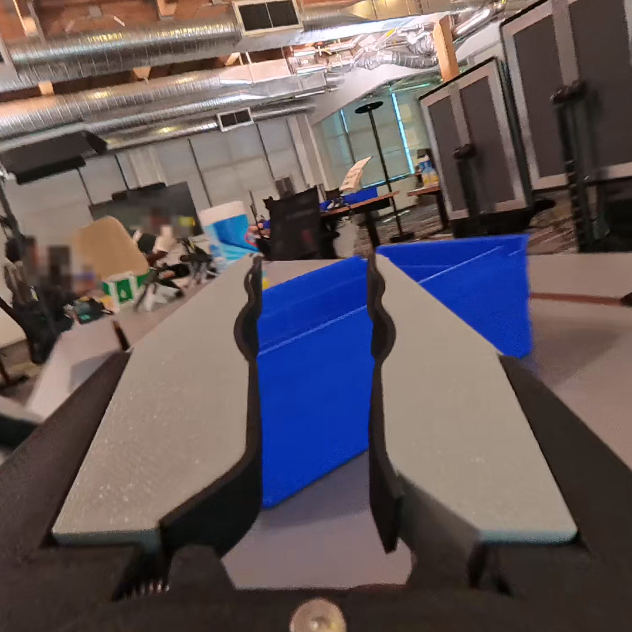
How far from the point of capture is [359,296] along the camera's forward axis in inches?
21.20

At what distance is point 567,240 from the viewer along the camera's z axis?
3.433 m

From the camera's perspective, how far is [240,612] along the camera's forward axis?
5.2 cm

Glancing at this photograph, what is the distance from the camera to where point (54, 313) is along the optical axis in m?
2.108

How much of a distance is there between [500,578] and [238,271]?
8.8cm

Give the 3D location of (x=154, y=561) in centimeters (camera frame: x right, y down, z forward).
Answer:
(-2.2, 3.3, 6.4)

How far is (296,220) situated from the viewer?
2.504 metres

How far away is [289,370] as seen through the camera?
11.05 inches

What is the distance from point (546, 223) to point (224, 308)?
163.42 inches

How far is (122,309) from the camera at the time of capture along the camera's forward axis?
5.650 ft

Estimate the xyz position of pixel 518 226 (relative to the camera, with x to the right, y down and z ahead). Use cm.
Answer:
(101.5, -45.8, 235.8)

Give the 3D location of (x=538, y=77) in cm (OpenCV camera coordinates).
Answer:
(38.9, -42.1, 81.7)

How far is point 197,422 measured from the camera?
0.079 metres

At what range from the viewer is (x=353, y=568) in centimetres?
23.9
